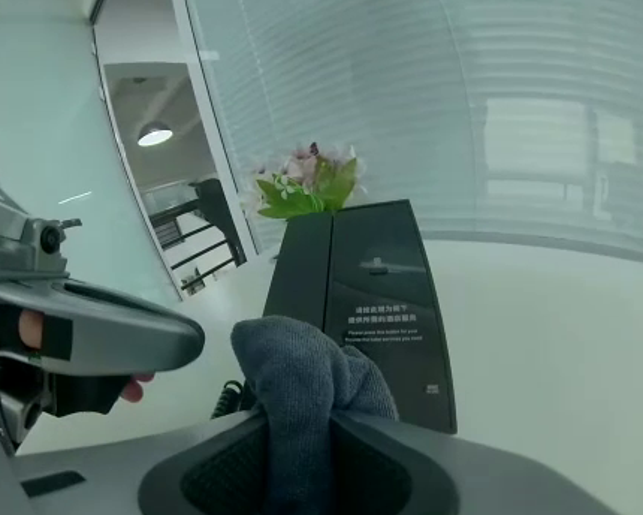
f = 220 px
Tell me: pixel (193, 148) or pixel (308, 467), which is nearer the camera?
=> Pixel (308, 467).
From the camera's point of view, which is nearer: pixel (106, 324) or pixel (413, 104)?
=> Pixel (106, 324).
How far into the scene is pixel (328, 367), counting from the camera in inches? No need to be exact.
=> 4 inches.
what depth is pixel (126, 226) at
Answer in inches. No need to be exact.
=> 40 inches.
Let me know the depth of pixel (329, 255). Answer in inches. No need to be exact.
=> 7 inches.
